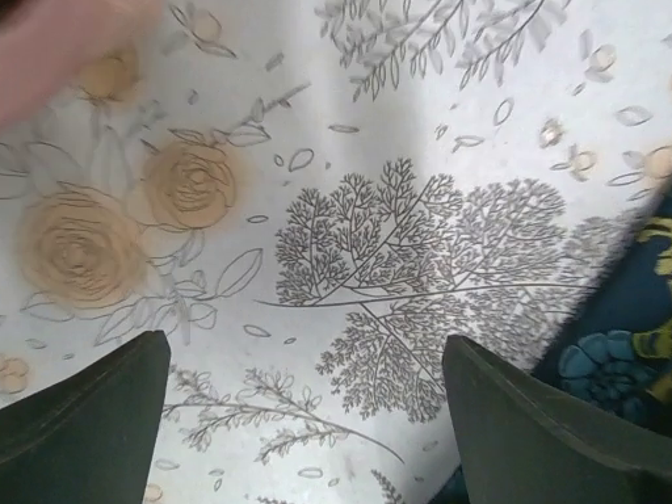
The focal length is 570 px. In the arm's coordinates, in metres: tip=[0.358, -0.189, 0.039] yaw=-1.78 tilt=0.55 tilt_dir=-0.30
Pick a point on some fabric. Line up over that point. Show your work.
Fabric: pixel (315, 274)
Spot straight below the gripper: (303, 300)
Gap right in the picture ≈ 0.003 m
Gap up in the picture ≈ 0.008 m
Picture right, in the arm's axes = (cos(yaw), sin(yaw)) = (cos(-1.78), sin(-1.78)) = (-0.208, -0.978)
Picture up, in the arm's axes = (-sin(yaw), cos(yaw)) = (0.978, -0.208)
Move = gap right × picture right + gap up × picture up = 0.003 × (-0.208, -0.978) + 0.008 × (0.978, -0.208) = (0.007, -0.005) m
New position = tip + move = (0.358, -0.189) + (0.007, -0.005) = (0.365, -0.194) m
Length of the move = √(0.007² + (-0.005)²) = 0.009 m
Lined up to begin with (within 0.02 m)? 0.009 < 0.02, so yes
